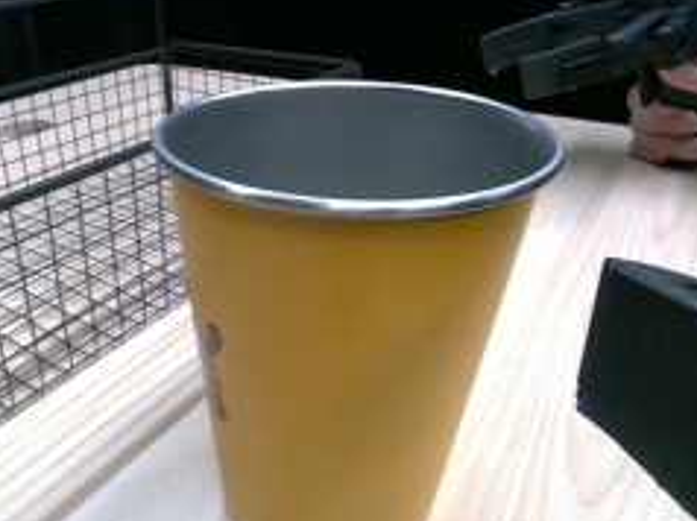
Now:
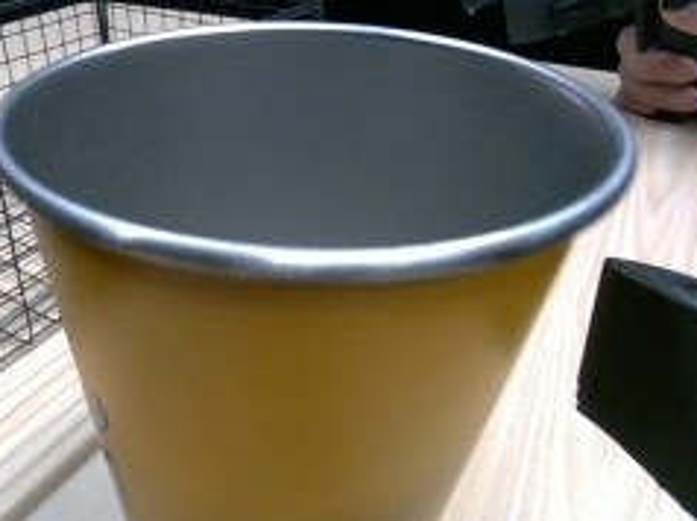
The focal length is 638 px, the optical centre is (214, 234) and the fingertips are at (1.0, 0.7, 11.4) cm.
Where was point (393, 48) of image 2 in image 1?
[415, 99]
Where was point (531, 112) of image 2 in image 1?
[508, 138]
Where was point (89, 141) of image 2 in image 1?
[202, 160]
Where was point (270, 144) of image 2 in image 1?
[321, 168]
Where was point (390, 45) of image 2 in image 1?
[413, 97]
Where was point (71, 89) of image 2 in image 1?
[190, 124]
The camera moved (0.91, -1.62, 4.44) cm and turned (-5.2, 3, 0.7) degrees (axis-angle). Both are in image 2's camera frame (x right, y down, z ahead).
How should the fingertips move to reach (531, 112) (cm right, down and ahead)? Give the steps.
Same point in image 1: (508, 138)
Lens distortion: small
Corrected for the turn = (508, 138) rotated by (5.2, -3, -0.7) degrees = (472, 77)
Parallax in x = 472 - 531 = -59 px
Pixels from centre = 472 - 214 = 258 px
Depth = (focal length * move right - pixels from centre * move ahead) / parallax = (638 * 0.91 - 258 * 4.44) / (-59) = (580.58 - 1145.52) / (-59) = -564.94 / (-59) = 9.6 cm
Right of the camera = (x - centre x) * depth / focal length = (531 - 214) * 9.6 / 638 = 4.8 cm
Down from the camera = (y - centre y) * depth / focal length = (112 - 234) * 9.6 / 638 = -1.8 cm
From the fingertips = (right, down, depth) - fingertips = (4.8, -1.8, 9.6) - (1.0, 0.7, 11.4) = (3.8, -2.5, -1.8) cm
Between the fingers? no
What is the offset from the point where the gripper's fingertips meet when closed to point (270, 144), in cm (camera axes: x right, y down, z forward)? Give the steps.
Same point in image 1: (321, 168)
Lens distortion: small
Corrected for the turn = (321, 168) rotated by (5.2, -3, -0.7) degrees = (287, 108)
Parallax in y = 108 - 144 = -36 px
Pixels from centre = 108 - 234 = -126 px
Depth = (focal length * move down - pixels from centre * move ahead) / parallax = (638 * (-1.62) - (-126) * 4.44) / (-36) = (-1033.56 - (-559.44)) / (-36) = -474.12 / (-36) = 13.2 cm
Right of the camera = (x - centre x) * depth / focal length = (270 - 214) * 13.2 / 638 = 1.2 cm
Down from the camera = (y - centre y) * depth / focal length = (144 - 234) * 13.2 / 638 = -1.9 cm
From the fingertips = (right, down, depth) - fingertips = (1.2, -1.9, 13.2) - (1.0, 0.7, 11.4) = (0.2, -2.6, 1.8) cm
Between the fingers? no
